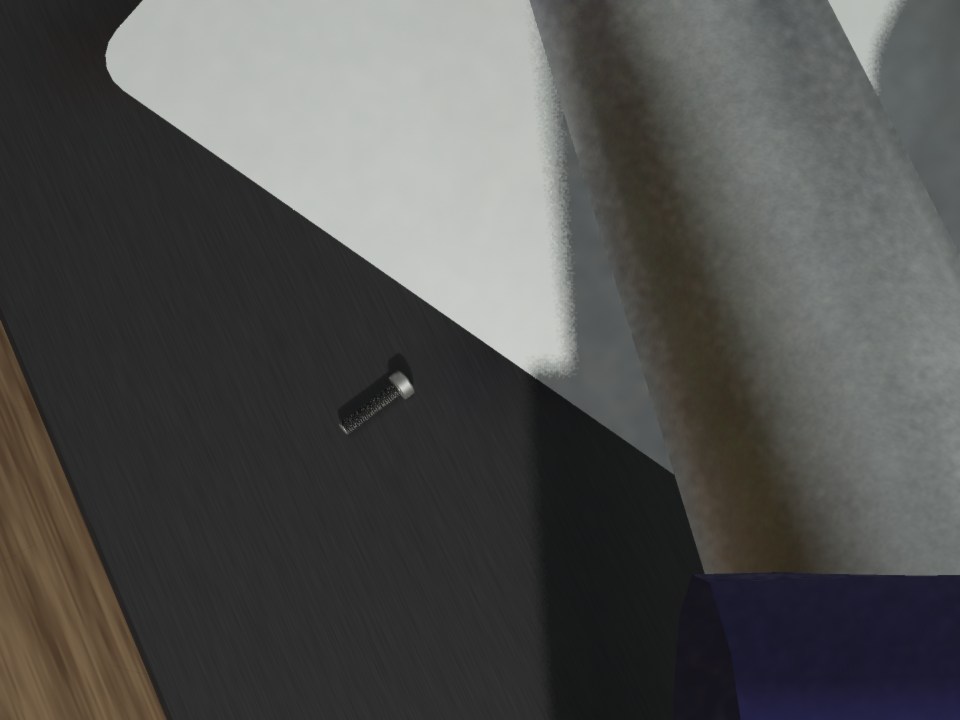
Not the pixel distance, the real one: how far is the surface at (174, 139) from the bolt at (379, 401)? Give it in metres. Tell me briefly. The distance from the surface at (174, 139) to the bolt at (379, 401) is 0.124 m.
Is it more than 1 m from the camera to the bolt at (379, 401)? no
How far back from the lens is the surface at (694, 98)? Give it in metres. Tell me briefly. The distance between the lens and the surface at (694, 98) is 0.297 m.
